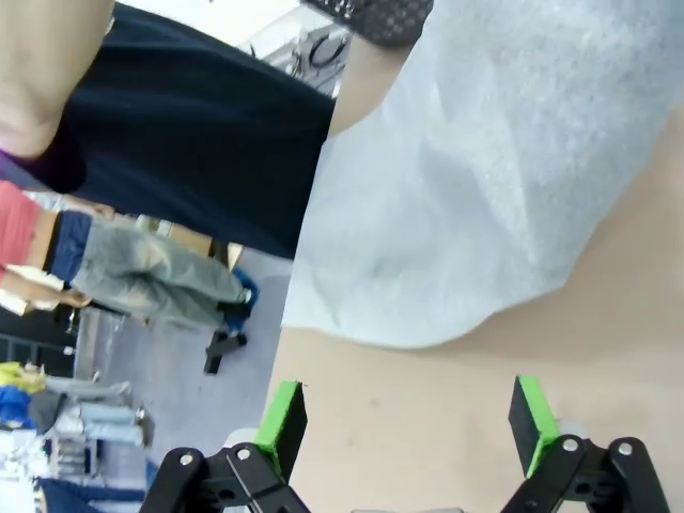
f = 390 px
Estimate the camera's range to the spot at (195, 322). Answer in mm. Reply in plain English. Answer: Measured from the camera, the spot at (195, 322) is 2007mm away.
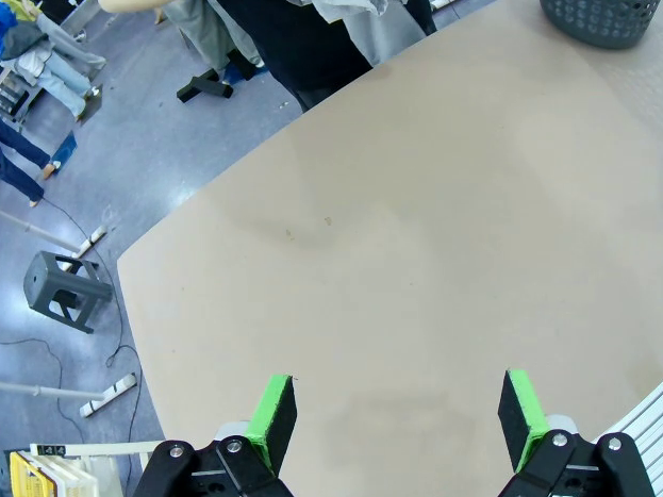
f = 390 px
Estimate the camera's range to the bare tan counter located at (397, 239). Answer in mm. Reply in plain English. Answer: Measured from the camera, the bare tan counter located at (397, 239) is 456mm away.
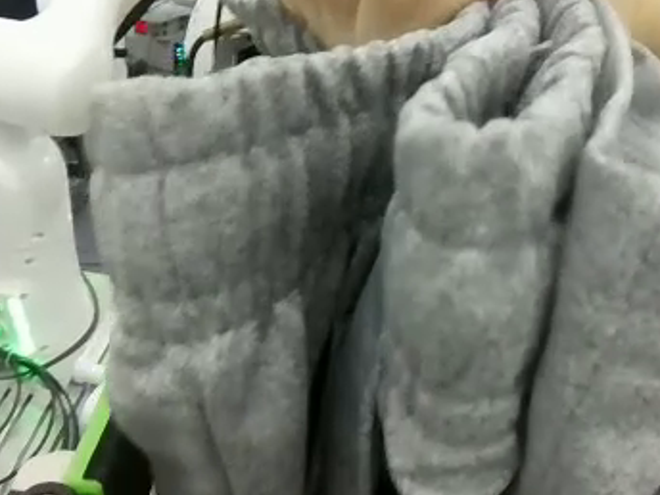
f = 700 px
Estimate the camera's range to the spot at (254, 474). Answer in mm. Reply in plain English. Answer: Measured from the camera, the spot at (254, 474) is 96mm away.
